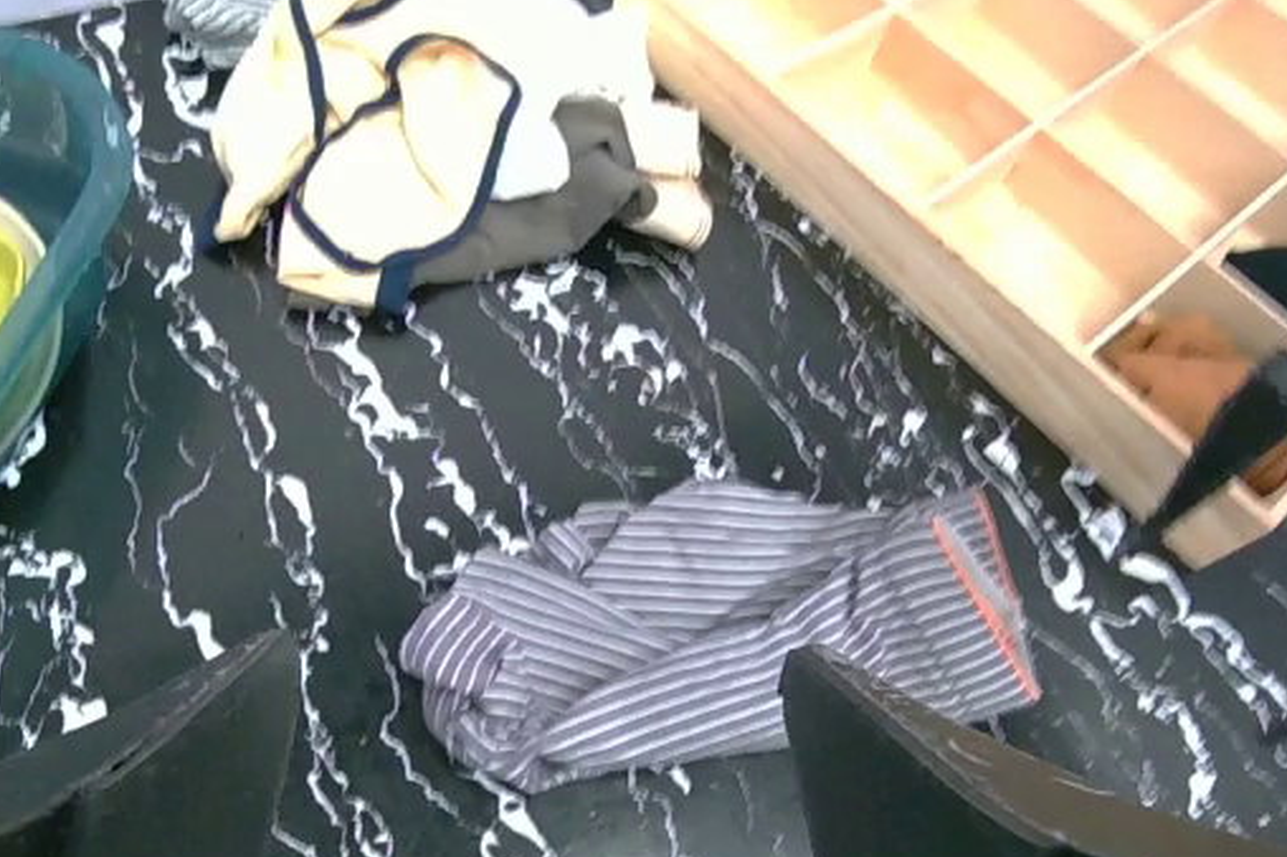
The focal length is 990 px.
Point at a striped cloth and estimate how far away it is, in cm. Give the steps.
Position in the image: (611, 647)
Endpoints: (407, 669), (1008, 573)
Apparent size = √((1008 - 407)² + (669 - 573)²) = 609 px
Physical size ≈ 26.6 cm
Distance = focal length · physical size / apparent size = 990 · 26.6 / 609 = 43.2 cm
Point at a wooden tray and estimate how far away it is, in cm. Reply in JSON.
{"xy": [915, 59], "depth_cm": 57.0}
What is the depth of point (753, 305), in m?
0.520
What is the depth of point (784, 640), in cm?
42.3
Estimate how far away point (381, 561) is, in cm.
43.6
